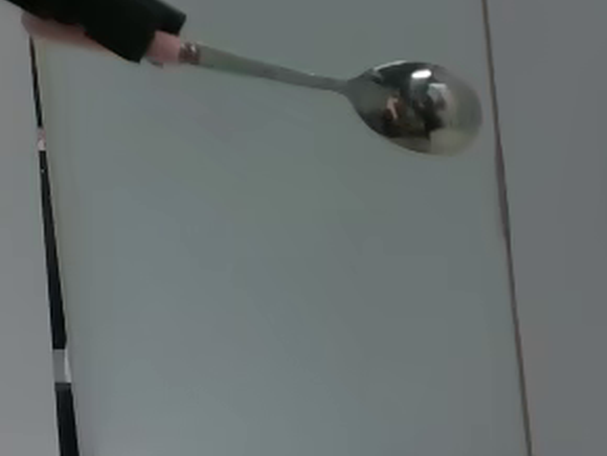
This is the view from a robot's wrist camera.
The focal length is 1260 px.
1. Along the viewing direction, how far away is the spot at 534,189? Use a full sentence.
The range from the camera to the spot at 534,189 is 67.2 cm.
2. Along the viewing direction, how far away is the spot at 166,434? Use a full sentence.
The range from the camera to the spot at 166,434 is 90.1 cm.
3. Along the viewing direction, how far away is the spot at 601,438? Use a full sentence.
The range from the camera to the spot at 601,438 is 66.3 cm.
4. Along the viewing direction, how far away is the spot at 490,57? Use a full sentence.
The range from the camera to the spot at 490,57 is 68.0 cm.
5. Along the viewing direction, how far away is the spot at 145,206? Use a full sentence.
The range from the camera to the spot at 145,206 is 88.8 cm.
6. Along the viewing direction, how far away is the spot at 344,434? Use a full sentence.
The range from the camera to the spot at 344,434 is 78.4 cm.
